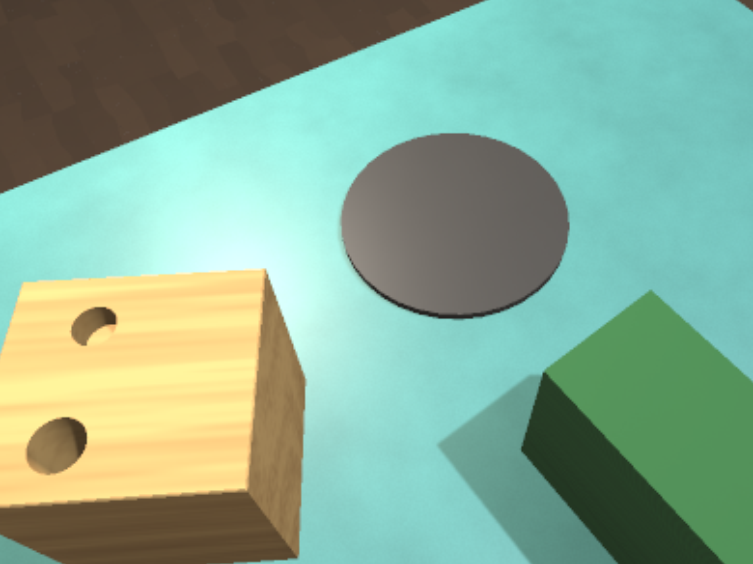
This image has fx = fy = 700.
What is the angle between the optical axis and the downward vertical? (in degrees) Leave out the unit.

33

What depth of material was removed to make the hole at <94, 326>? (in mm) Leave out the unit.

10

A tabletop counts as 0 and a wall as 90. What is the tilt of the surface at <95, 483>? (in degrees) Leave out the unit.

0

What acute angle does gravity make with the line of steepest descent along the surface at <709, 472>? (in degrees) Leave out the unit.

90

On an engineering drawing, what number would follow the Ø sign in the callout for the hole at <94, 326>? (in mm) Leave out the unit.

12

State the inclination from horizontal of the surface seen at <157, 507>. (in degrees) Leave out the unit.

89

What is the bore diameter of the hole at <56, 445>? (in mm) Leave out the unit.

14

